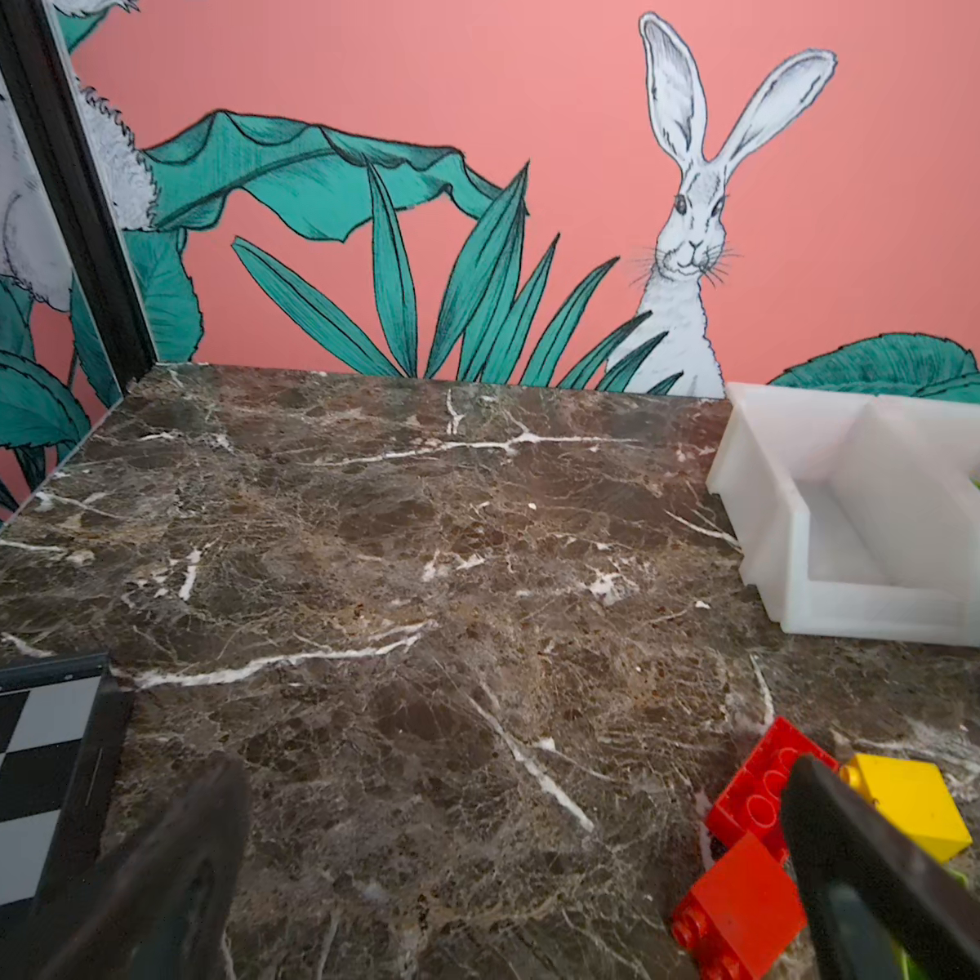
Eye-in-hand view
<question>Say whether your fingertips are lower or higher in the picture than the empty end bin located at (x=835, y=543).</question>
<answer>Lower.</answer>
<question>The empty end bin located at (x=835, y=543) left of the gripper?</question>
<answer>No.</answer>
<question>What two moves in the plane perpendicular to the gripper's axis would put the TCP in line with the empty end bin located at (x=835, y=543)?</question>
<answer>Right 246 millimetres; down 143 millimetres.</answer>
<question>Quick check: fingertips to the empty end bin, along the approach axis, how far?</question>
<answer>285 millimetres.</answer>
